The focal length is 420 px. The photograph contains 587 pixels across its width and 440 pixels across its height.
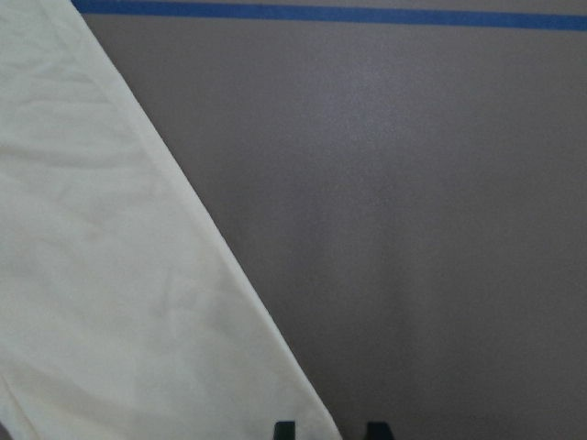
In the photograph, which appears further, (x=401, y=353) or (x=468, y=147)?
(x=468, y=147)

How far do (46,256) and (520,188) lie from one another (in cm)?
21.0

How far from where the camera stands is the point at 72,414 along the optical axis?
0.16m

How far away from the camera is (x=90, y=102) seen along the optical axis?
0.700 feet

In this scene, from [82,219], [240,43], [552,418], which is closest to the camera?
[552,418]

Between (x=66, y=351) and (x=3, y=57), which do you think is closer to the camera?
(x=66, y=351)

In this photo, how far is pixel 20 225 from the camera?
191 mm

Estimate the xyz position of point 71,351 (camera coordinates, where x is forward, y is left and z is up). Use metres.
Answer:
(0.171, 0.090, -0.054)

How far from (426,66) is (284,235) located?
4.40 inches

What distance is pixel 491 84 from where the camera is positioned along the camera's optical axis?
205 millimetres

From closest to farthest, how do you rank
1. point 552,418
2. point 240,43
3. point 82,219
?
point 552,418 → point 82,219 → point 240,43

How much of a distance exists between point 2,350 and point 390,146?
187 mm

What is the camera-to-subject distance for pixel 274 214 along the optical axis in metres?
0.19

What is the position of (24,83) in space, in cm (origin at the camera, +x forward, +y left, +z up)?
(21.9, 14.0, 7.0)

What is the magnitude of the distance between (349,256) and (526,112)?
0.11 metres

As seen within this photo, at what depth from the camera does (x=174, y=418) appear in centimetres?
16.0

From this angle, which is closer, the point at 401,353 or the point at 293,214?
the point at 401,353

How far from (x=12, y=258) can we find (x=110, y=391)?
0.08 meters

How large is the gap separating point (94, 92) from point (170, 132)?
1.92 inches

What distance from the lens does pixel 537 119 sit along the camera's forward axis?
197 millimetres

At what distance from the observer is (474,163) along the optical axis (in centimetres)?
19.1

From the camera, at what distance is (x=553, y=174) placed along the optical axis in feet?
0.61

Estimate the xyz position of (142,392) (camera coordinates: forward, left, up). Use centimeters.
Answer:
(16.4, 5.9, -6.7)
